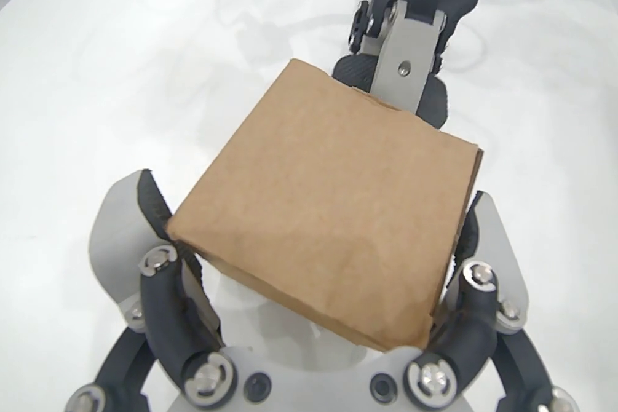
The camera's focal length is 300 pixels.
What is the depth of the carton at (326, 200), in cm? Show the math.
Actual size ≈ 8.3 cm
Endpoints: (221, 150), (448, 259)
Apparent size = √((448 − 221)² + (259 − 150)²) = 252 px
Depth = focal length × actual size / apparent size = 300 × 8.3 / 252 = 9.9 cm
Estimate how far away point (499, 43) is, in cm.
26.9
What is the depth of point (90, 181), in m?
0.167
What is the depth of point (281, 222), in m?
0.089
